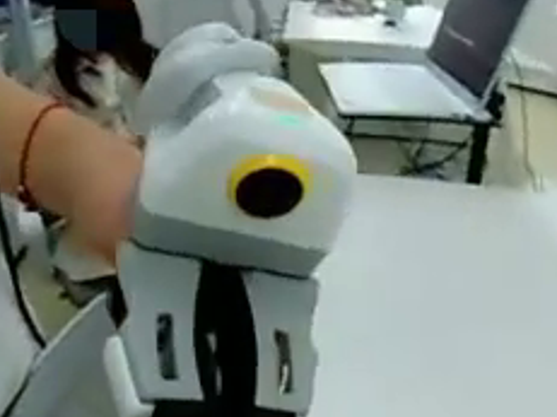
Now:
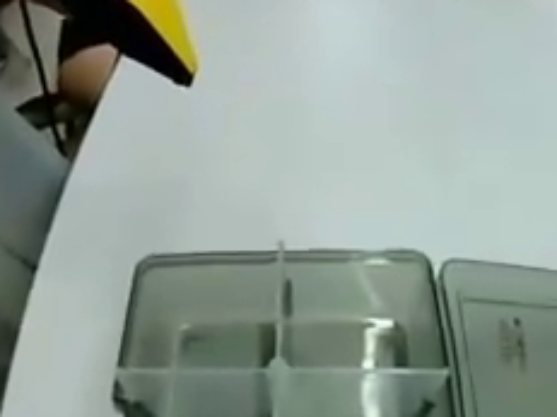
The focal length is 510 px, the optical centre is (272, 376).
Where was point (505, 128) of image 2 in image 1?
[526, 400]
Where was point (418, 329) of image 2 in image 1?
out of view
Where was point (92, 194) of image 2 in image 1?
out of view
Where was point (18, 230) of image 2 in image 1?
out of view
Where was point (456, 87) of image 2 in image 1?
[494, 364]
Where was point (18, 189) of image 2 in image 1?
out of view
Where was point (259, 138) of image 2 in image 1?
[364, 415]
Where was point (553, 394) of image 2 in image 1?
out of view
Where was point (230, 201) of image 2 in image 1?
out of view
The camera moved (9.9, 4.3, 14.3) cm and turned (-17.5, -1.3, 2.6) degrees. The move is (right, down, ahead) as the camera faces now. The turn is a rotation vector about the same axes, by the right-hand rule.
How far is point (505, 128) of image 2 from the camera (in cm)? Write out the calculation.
In image 1: (526, 400)
Lens distortion: too large to triangulate
Estimated depth ≈ 28.8 cm
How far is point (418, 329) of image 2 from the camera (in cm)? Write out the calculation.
In image 1: out of view, so can't triangulate
Estimated depth ≈ 20.2 cm
